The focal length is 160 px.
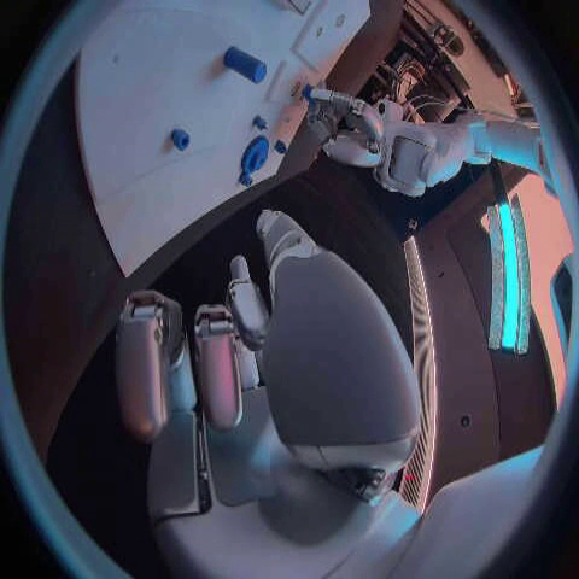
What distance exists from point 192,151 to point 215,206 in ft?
0.431

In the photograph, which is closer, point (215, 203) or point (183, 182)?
point (183, 182)

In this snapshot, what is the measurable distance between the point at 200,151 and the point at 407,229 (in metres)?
2.948

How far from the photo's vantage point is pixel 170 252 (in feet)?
0.761

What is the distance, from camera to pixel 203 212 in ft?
0.783

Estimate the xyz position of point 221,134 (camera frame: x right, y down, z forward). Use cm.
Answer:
(-7.7, -14.9, 15.2)

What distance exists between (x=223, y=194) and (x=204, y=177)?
0.076 meters

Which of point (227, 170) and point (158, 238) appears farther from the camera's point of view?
point (227, 170)

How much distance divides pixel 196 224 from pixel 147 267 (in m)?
0.102

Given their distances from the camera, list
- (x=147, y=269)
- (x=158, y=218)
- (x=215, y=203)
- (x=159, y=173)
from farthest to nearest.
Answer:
1. (x=215, y=203)
2. (x=147, y=269)
3. (x=158, y=218)
4. (x=159, y=173)

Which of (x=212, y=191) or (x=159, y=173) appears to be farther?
(x=212, y=191)

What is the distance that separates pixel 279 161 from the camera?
36.2 centimetres

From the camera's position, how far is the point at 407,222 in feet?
6.894

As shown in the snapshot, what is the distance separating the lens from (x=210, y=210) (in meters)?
0.265

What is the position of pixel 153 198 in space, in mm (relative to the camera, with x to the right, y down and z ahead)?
(-137, -76, 125)

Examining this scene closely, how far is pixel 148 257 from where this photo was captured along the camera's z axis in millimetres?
181

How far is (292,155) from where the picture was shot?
414 mm

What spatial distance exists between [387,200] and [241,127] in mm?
2714

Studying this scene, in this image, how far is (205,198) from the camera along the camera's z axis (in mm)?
218

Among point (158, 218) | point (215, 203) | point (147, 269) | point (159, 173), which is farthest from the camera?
point (215, 203)

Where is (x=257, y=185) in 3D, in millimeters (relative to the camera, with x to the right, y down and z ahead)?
(-71, -210, 372)

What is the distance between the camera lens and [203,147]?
0.142 metres

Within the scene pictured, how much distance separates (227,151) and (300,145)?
0.313 metres
